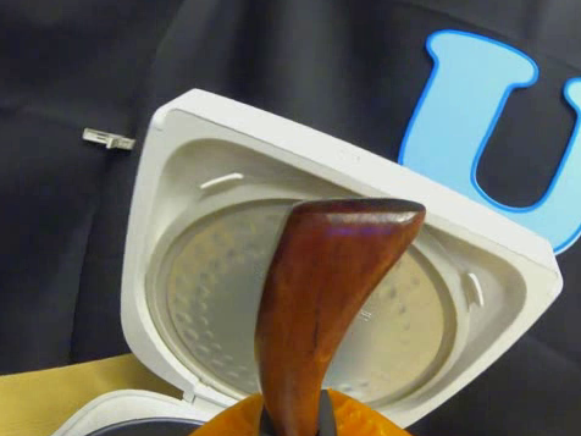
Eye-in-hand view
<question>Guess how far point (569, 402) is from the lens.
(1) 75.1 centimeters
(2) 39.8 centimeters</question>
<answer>(2) 39.8 centimeters</answer>
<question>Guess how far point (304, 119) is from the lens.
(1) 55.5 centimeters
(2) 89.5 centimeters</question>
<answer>(1) 55.5 centimeters</answer>
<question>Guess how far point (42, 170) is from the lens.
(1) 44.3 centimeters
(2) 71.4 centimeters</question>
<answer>(2) 71.4 centimeters</answer>
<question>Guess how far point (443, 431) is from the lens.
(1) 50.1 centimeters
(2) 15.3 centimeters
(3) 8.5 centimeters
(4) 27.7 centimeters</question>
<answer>(1) 50.1 centimeters</answer>
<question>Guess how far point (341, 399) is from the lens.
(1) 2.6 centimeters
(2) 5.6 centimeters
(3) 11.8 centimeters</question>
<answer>(3) 11.8 centimeters</answer>
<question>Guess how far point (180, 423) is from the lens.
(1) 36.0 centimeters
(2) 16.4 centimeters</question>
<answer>(1) 36.0 centimeters</answer>
